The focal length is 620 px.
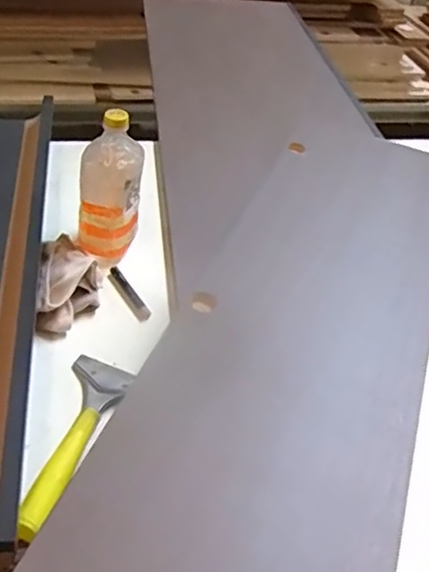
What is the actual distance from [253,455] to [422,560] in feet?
0.541

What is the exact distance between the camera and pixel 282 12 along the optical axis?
5.790ft

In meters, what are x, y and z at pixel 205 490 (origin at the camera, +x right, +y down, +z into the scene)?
(-0.011, 0.189, 0.616)

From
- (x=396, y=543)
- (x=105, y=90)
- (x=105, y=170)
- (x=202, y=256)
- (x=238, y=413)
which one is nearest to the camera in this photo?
(x=396, y=543)

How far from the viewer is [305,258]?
87.5 centimetres

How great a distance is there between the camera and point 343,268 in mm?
876

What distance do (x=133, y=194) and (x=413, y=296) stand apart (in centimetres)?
39.5

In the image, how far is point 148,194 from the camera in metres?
1.032

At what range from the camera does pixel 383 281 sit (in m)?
0.880

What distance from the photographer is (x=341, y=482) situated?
0.650 metres

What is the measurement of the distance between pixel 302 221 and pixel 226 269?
0.544ft

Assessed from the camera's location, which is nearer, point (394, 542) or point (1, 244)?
point (394, 542)

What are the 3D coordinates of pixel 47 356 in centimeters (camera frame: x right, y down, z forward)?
(-19.9, 8.3, 73.4)

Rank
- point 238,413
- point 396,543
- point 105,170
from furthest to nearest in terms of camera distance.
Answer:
point 105,170 → point 238,413 → point 396,543

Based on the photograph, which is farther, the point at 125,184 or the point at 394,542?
the point at 125,184

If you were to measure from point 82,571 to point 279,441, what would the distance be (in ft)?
0.757

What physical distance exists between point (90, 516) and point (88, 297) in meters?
0.292

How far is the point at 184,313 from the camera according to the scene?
786 mm

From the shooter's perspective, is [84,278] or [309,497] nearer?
[309,497]

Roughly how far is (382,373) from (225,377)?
7.37 inches

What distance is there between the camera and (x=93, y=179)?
2.569 ft

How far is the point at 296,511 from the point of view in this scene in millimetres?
620

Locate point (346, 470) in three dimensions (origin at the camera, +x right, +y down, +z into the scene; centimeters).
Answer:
(12.6, 17.7, 66.1)
